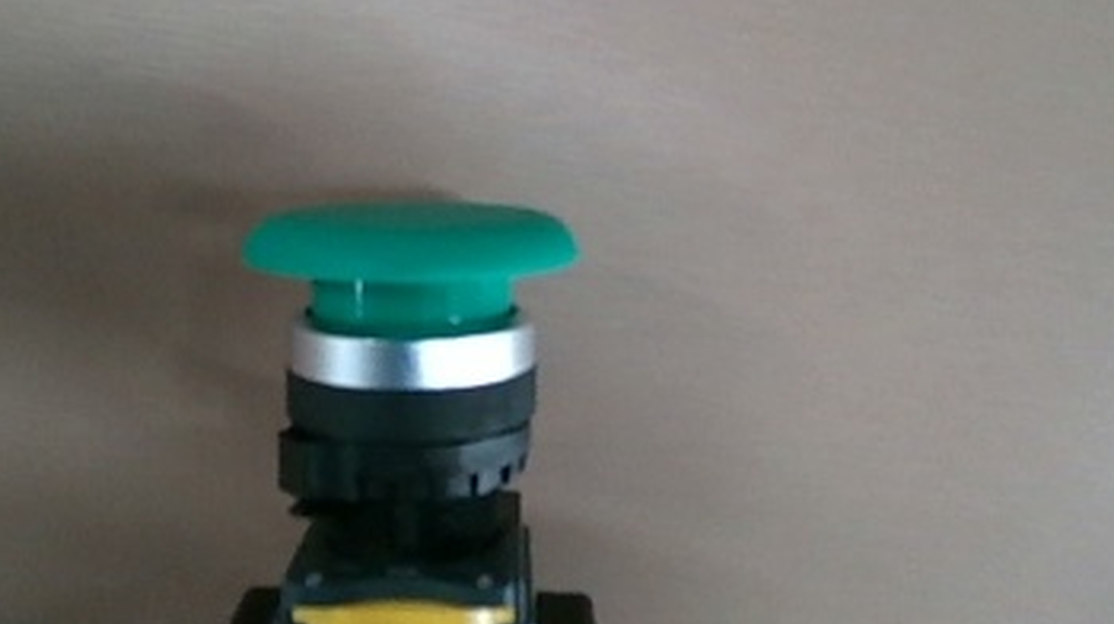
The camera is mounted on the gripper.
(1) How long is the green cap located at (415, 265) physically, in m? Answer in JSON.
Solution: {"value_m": 0.034}
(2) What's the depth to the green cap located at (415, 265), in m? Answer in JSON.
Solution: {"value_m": 0.135}
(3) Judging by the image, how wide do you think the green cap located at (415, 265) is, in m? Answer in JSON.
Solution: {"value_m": 0.015}
